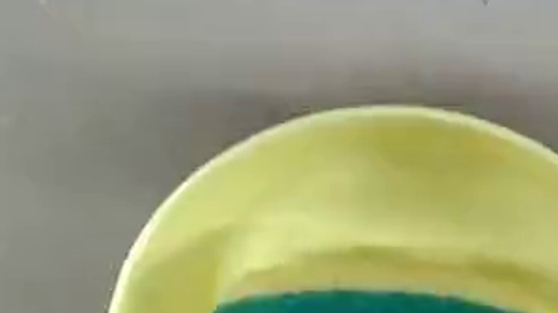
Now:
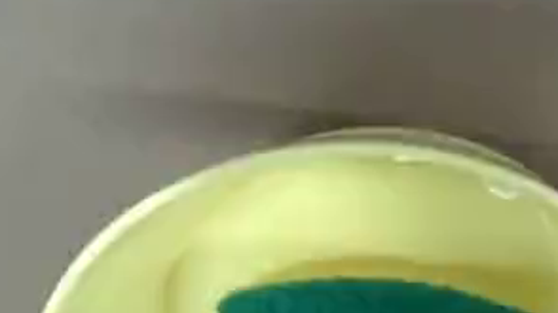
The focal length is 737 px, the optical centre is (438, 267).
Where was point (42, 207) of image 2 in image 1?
[108, 201]
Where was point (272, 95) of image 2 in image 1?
[313, 105]
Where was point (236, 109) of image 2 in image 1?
[281, 116]
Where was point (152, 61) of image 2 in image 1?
[214, 76]
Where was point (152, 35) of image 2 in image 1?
[215, 54]
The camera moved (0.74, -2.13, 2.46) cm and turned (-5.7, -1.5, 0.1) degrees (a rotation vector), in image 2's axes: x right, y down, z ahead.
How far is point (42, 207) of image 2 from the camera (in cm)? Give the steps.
Same point in image 1: (108, 201)
Lens distortion: small
Corrected for the turn = (108, 201) rotated by (5.7, 1.5, -0.1) degrees = (126, 128)
Parallax in x = 126 - 42 = 84 px
Pixels from centre = 126 - 438 = -312 px
Depth = (focal length · move right - pixels from centre · move ahead) / parallax = (737 · 0.74 - (-312) · 2.46) / 84 = (545.38 - (-767.52)) / 84 = 1312.9 / 84 = 15.6 cm
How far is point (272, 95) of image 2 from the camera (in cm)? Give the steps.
Same point in image 1: (313, 105)
Lens distortion: small
Corrected for the turn = (313, 105) rotated by (5.7, 1.5, -0.1) degrees = (329, 27)
Parallax in y = 27 - 95 = -68 px
Pixels from centre = 27 - 267 = -240 px
Depth = (focal length · move down - pixels from centre · move ahead) / parallax = (737 · (-2.13) - (-240) · 2.46) / (-68) = (-1569.81 - (-590.4)) / (-68) = -979.41 / (-68) = 14.4 cm
